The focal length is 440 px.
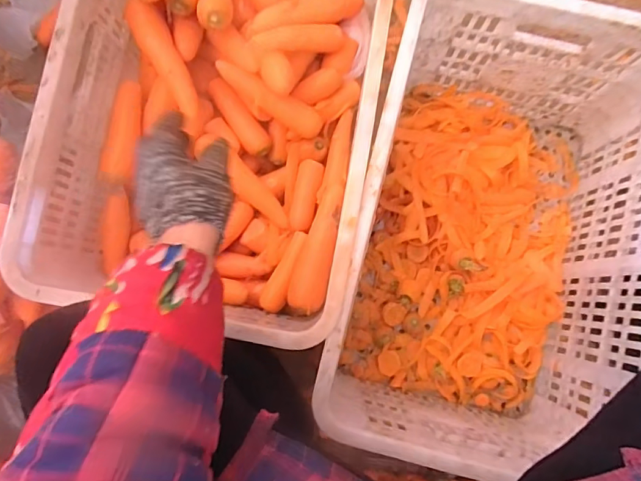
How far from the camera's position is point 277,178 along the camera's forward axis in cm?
65.1

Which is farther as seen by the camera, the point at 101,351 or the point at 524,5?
the point at 524,5

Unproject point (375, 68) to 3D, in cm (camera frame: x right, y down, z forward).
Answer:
(5.9, -18.6, 48.1)

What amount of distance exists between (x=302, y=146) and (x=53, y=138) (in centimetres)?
30.7

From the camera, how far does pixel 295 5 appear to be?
58.8 cm

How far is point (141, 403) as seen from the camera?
253mm

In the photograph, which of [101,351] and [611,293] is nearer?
[101,351]

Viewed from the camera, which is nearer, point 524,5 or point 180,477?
point 180,477

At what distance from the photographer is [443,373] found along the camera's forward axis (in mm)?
692

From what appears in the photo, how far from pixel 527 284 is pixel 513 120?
268 millimetres

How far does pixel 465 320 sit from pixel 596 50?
0.407 m

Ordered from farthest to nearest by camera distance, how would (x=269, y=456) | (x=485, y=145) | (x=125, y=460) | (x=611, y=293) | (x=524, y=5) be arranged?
(x=485, y=145), (x=611, y=293), (x=524, y=5), (x=269, y=456), (x=125, y=460)

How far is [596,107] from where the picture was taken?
0.665 m

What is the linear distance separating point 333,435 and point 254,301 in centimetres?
23.4

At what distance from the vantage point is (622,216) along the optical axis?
585mm

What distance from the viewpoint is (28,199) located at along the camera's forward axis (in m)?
0.487

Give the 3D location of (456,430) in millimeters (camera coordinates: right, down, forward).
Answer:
(164, 229, 534)

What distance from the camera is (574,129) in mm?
733

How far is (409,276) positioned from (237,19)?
0.458m

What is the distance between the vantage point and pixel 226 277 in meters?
0.608

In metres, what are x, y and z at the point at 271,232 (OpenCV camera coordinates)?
(-0.068, -0.011, 0.619)

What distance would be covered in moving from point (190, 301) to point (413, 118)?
1.695ft

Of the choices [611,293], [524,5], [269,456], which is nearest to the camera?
[269,456]
